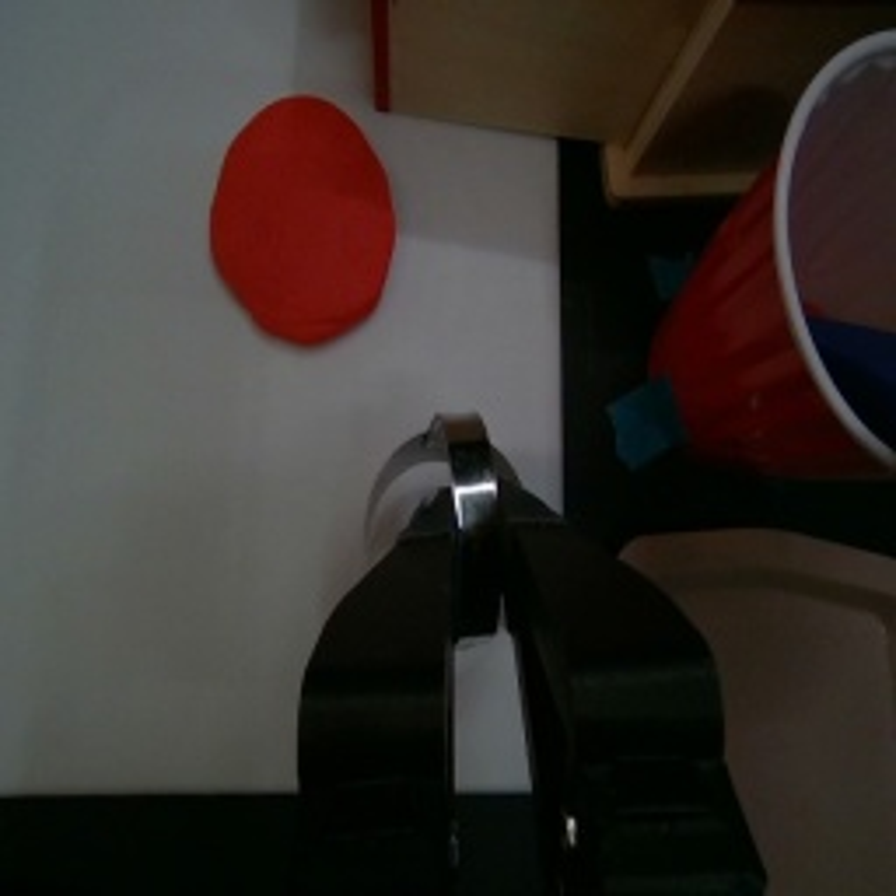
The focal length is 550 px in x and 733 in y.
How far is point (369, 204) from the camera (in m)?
0.23
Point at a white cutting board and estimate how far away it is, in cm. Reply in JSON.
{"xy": [176, 491], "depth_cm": 21.9}
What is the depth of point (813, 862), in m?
0.23
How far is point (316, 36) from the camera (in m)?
0.26
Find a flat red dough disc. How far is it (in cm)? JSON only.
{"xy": [302, 218], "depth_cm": 22.8}
